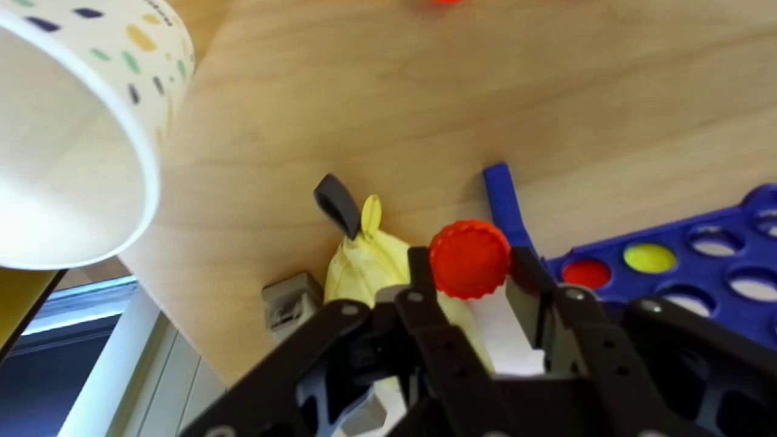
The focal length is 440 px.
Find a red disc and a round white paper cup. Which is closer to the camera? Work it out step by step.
Red disc: at (470, 246), depth ≈ 16.1 cm
Round white paper cup: at (98, 55), depth ≈ 13.5 cm
Depths: 13.5 < 16.1
Answer: round white paper cup
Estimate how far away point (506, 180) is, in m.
0.26
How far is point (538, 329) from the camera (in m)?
0.14
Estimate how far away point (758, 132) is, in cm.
27.8
